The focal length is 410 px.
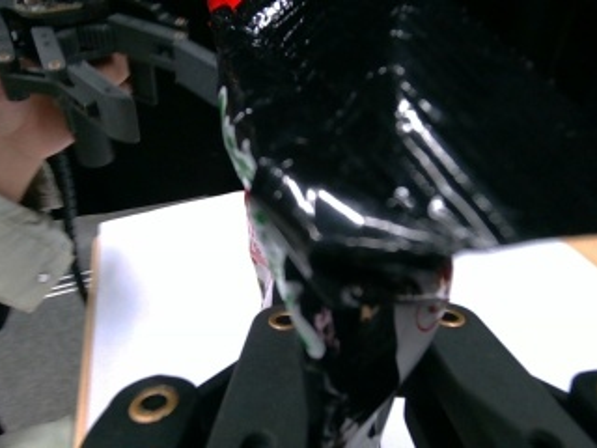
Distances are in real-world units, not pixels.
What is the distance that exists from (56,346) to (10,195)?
1.106m

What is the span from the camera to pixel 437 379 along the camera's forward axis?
6.7 centimetres

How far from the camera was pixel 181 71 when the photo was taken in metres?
0.263

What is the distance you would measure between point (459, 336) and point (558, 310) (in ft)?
1.258

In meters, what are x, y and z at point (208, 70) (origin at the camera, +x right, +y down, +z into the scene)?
(-0.056, -0.095, 0.250)

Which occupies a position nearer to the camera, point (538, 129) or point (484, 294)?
point (538, 129)

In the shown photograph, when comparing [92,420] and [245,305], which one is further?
[245,305]

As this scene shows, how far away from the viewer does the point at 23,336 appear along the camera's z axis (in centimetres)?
125.5

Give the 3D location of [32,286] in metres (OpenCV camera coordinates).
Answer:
(-0.228, 0.054, 0.349)

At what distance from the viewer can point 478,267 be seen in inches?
16.79

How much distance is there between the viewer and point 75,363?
3.855ft

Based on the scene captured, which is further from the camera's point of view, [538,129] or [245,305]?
[245,305]

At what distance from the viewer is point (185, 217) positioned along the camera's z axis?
0.517 meters

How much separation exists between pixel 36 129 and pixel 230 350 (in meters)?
0.234

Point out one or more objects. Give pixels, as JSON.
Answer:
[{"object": "crinkled black film", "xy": [431, 140]}]

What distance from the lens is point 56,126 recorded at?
298 millimetres

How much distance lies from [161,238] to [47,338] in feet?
3.361

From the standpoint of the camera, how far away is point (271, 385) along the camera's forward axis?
6.2cm
